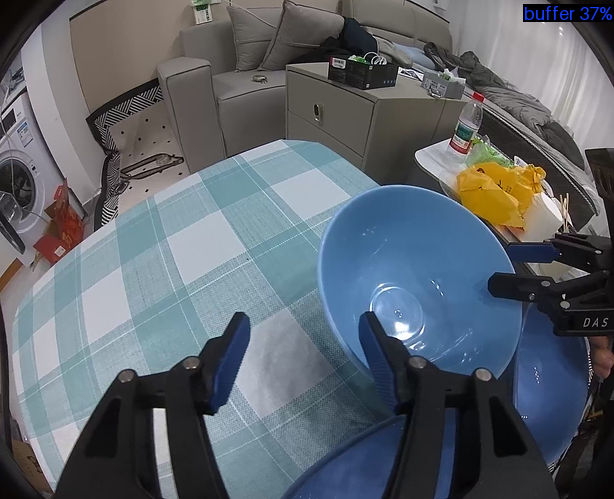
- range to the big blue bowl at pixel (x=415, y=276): 209 millimeters
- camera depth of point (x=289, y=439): 148 millimeters
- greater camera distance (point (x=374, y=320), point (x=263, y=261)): point (x=263, y=261)
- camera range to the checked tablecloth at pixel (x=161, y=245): 246 millimeters
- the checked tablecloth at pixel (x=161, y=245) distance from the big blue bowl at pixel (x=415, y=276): 283 millimeters
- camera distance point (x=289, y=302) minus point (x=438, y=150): -360 millimeters
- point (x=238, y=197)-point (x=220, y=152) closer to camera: point (x=238, y=197)
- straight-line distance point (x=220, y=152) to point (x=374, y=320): 1073 millimeters
